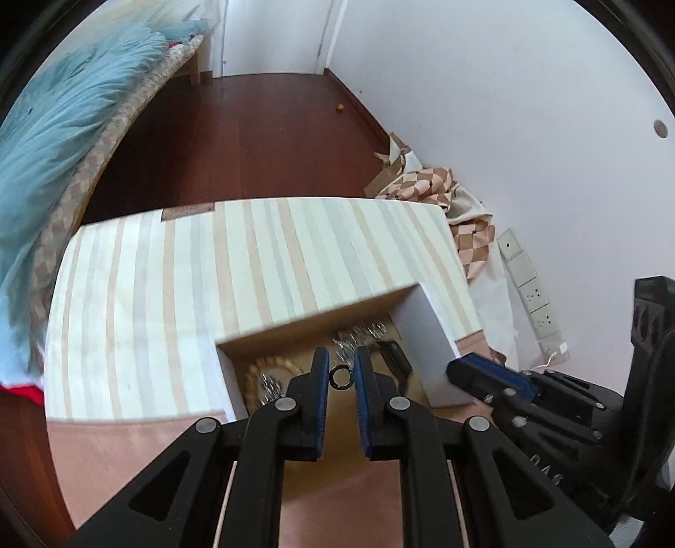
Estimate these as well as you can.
What's the z-distance of the spot at pixel 321,299 from the camera?
27.1 centimetres.
What is the distance between the camera and the spot at pixel 325,67?
It's about 164.9 centimetres away.
What's the depth of the spot at pixel 400,171 in this frame?
Approximately 81.8 centimetres.
How far away from the viewer does the spot at pixel 168,175 sit?
The camera is 85.4 centimetres from the spot at pixel 168,175.
Check which of the spot at pixel 273,224 and the spot at pixel 187,349 is farther from the camera.
The spot at pixel 273,224 is further away.
If I'm looking through this camera, how far away is the spot at pixel 296,412?
Around 7.1 centimetres.
How far apart, point to point, are the spot at pixel 400,171 and the spot at pixel 273,224?
Somewhere around 67.7 centimetres.
